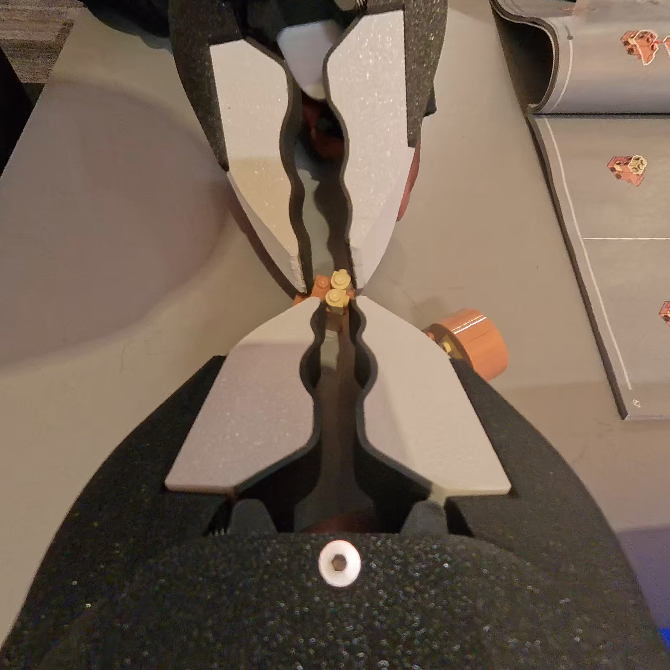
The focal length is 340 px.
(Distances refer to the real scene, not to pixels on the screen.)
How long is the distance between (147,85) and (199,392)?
0.247m

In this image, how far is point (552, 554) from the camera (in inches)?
2.19

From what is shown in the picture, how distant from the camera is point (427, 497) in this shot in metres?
0.065

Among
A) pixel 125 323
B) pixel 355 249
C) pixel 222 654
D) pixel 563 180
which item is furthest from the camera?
pixel 563 180

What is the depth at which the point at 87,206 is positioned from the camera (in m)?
0.191

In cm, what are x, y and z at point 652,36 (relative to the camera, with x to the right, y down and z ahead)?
(17.9, -16.8, 18.7)

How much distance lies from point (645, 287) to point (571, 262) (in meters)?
0.037

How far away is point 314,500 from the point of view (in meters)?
0.143

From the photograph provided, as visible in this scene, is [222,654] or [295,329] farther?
[295,329]

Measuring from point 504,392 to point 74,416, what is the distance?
0.192 meters

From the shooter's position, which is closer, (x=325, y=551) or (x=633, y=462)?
(x=325, y=551)

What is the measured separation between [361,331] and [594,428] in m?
0.125

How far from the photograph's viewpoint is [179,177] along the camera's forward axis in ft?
0.654

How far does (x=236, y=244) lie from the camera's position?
0.184 m

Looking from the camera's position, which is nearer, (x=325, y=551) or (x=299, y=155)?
(x=325, y=551)

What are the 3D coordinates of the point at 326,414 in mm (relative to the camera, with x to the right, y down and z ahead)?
(-4, 35, 155)

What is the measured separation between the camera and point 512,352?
0.166m

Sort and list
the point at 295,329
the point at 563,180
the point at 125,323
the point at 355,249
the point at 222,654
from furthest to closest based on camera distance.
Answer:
the point at 563,180
the point at 125,323
the point at 355,249
the point at 295,329
the point at 222,654

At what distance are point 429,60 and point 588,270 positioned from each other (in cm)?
13.4

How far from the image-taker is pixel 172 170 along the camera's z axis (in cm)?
20.1

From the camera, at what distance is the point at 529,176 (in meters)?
0.203

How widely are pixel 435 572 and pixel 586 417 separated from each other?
146mm

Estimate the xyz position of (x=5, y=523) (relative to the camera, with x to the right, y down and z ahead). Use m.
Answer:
(-0.129, 0.073, 0.139)
